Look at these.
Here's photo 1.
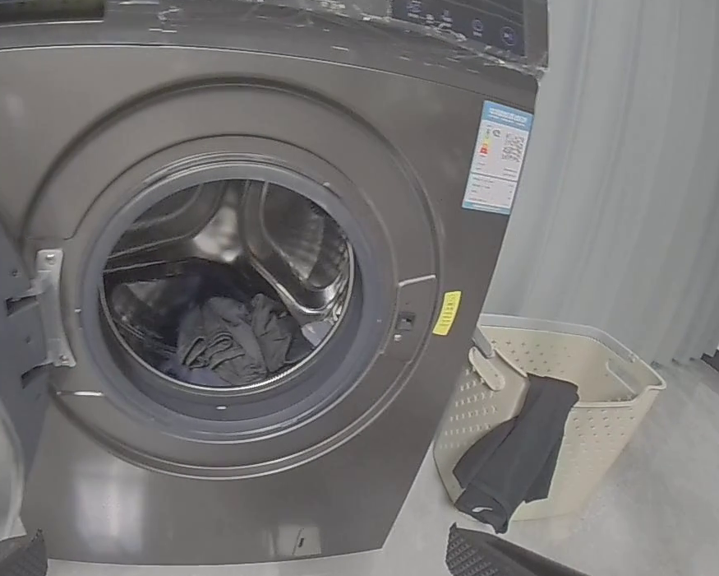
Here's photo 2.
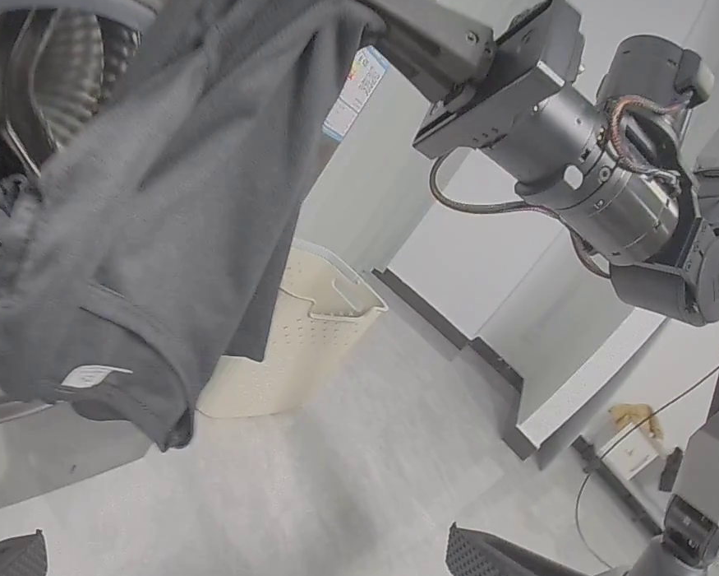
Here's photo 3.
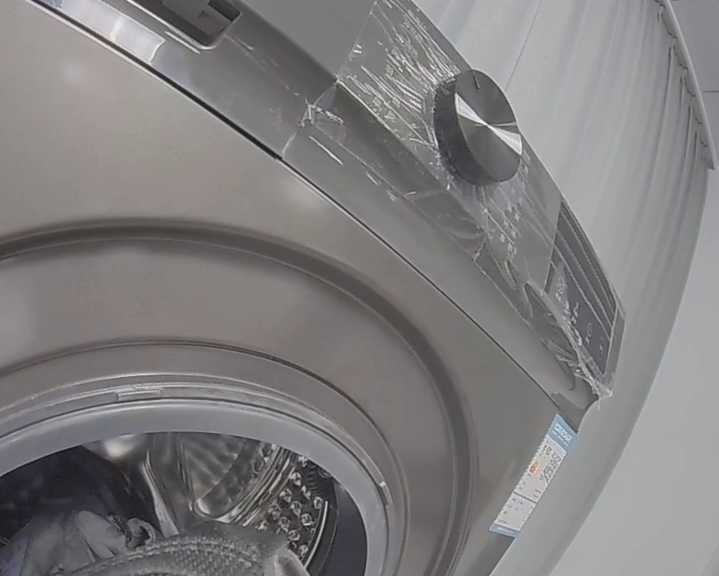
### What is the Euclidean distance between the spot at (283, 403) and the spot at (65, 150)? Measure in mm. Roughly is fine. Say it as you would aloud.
one hundred forty-six millimetres

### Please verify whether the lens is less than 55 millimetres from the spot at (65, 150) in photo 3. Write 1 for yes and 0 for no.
0

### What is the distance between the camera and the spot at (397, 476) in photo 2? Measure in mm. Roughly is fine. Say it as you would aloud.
one thousand one hundred thirty-nine millimetres

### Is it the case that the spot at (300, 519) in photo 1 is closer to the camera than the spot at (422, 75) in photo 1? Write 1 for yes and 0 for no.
0

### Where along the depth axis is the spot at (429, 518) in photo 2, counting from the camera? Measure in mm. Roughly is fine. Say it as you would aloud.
one thousand seventy millimetres

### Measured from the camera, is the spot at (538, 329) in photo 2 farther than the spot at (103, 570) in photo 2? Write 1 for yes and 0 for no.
1

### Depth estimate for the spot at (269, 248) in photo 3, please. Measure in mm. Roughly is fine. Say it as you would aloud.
one hundred eighty-two millimetres

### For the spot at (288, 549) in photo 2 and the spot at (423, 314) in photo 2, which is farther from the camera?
the spot at (423, 314) in photo 2

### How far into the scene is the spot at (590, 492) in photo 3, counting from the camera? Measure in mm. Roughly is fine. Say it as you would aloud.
two thousand sixty-seven millimetres

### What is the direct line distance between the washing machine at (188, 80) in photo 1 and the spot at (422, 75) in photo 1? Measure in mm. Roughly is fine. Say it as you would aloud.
two hundred eleven millimetres

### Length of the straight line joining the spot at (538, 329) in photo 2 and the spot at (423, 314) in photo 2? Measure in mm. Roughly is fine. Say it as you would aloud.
six hundred ninety-nine millimetres

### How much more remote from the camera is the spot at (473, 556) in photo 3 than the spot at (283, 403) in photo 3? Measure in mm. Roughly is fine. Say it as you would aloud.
one hundred thirty-five millimetres

